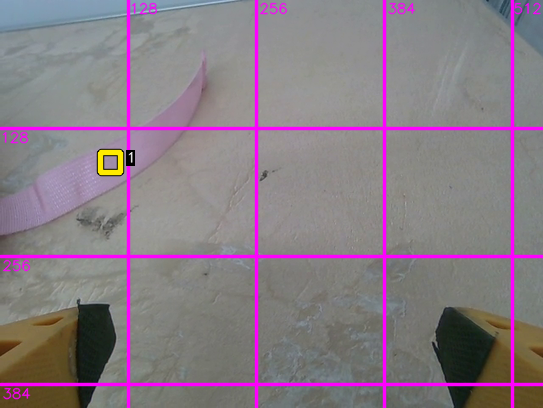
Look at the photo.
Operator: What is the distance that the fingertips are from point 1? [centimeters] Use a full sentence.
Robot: The straight-line distance between the gripper tips and point 1 is 16.4 centimetres.
